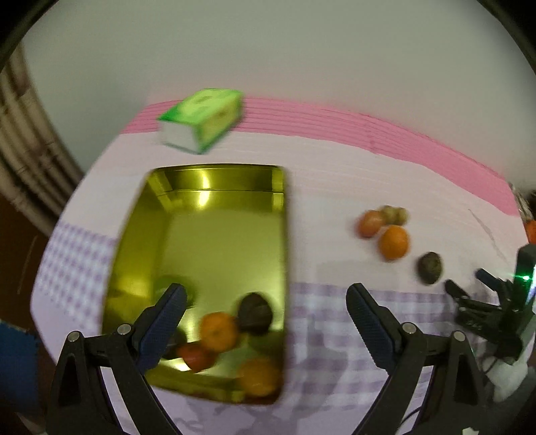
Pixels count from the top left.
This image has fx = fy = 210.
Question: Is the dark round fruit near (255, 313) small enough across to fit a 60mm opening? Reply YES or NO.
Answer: YES

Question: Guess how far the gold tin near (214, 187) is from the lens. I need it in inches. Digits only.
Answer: 10.5

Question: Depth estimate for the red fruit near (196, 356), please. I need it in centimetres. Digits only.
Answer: 14.7

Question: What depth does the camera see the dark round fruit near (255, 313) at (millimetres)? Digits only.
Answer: 171

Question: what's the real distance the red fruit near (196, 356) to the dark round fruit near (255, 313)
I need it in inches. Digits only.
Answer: 2.7

